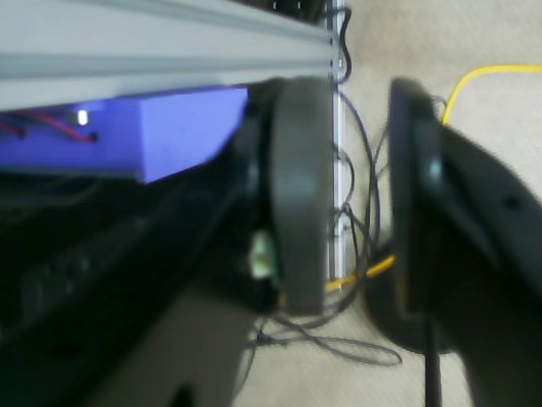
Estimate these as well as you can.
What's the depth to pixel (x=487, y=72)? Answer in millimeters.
Roughly 504 mm from the viewpoint.
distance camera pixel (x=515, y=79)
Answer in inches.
Roughly 19.7 in.
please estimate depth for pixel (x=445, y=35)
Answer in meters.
0.504 m from the camera.
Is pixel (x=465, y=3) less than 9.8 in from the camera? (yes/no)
No
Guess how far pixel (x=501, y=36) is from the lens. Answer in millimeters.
I'd say 491 mm.
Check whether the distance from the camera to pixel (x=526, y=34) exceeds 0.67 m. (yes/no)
No
